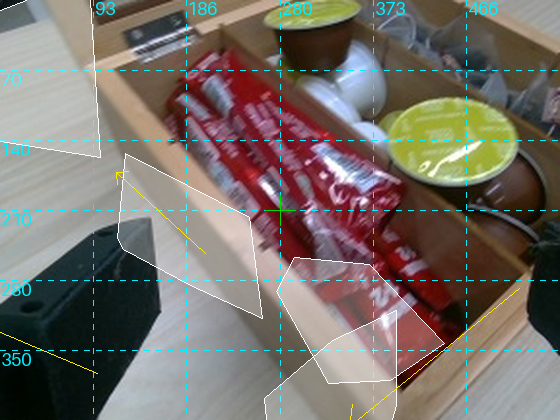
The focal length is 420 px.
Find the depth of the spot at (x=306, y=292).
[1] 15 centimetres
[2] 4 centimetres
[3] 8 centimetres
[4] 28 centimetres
1

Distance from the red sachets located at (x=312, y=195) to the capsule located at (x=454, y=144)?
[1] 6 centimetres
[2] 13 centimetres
1

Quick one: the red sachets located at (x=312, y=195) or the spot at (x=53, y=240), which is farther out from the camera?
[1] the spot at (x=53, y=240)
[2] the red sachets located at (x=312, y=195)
1

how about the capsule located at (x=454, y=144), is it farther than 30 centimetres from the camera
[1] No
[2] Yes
1

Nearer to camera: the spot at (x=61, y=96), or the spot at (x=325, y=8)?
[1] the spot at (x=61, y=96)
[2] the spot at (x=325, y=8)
2

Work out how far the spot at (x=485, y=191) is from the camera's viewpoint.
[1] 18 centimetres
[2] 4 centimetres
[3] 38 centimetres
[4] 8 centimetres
1

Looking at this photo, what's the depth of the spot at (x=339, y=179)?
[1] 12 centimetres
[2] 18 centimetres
2

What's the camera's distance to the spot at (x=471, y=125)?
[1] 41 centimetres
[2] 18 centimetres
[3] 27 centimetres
2

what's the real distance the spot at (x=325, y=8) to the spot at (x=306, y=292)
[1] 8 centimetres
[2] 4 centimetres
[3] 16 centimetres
3

